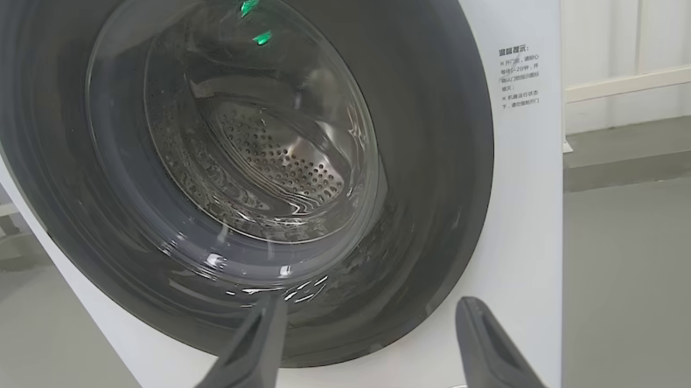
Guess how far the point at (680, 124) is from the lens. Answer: Estimated at 1.237 m.
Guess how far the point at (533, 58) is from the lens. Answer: Estimated at 0.353 m.
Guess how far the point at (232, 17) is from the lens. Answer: Estimated at 0.394 m.
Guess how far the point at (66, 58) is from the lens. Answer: Estimated at 0.421 m.
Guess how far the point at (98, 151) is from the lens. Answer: Estimated at 0.475 m.
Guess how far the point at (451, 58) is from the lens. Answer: Estimated at 0.316 m.
